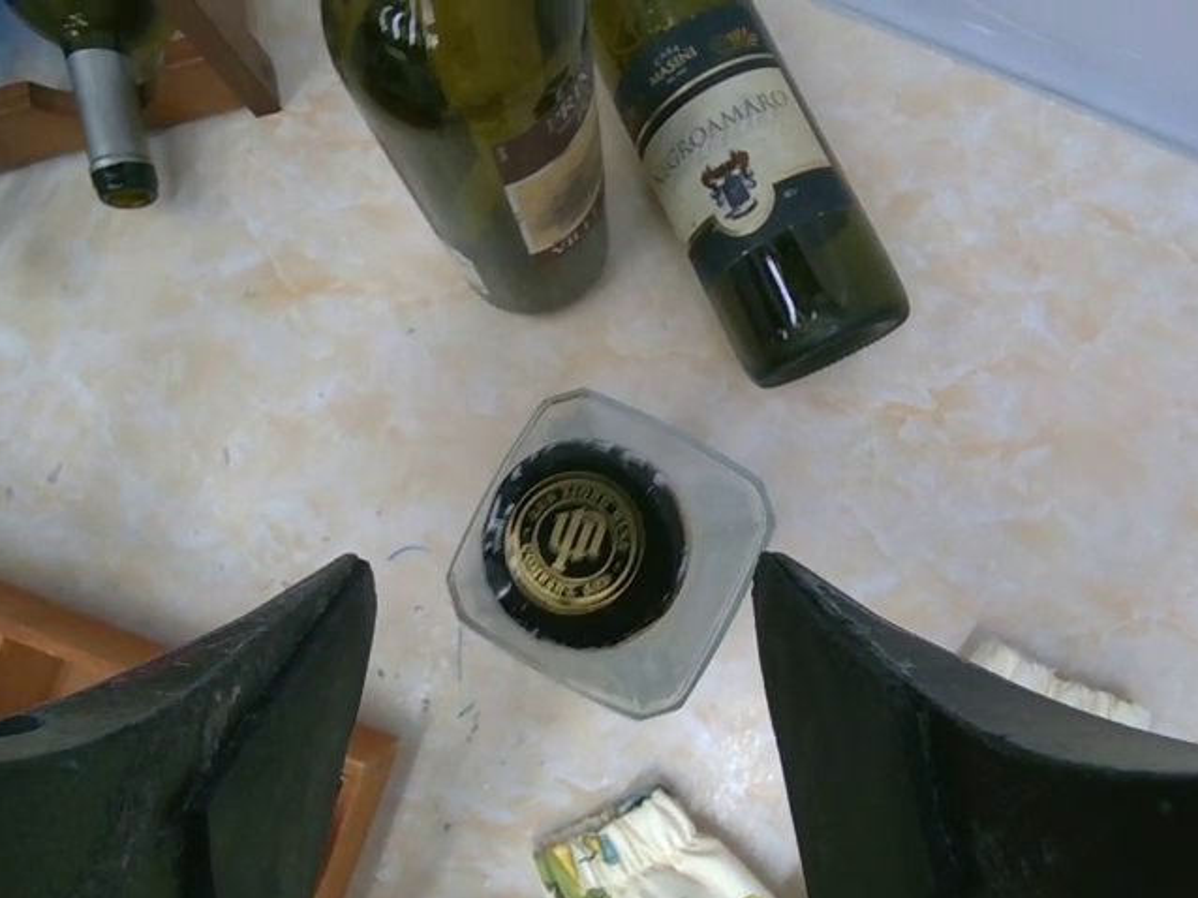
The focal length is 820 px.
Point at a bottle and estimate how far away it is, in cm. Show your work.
Pixel: (798, 277)
Endpoints: (664, 206), (818, 128)
Span in pixels = √((818 - 664)² + (206 - 128)²) = 173 px
True span ≈ 7.0 cm
Depth = focal length · true span / span in pixels = 820 · 7.0 / 173 = 33.2 cm
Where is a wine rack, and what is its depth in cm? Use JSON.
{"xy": [213, 79], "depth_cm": 40.1}
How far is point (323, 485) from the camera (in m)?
0.40
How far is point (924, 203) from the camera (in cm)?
39.6
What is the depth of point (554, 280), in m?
0.35
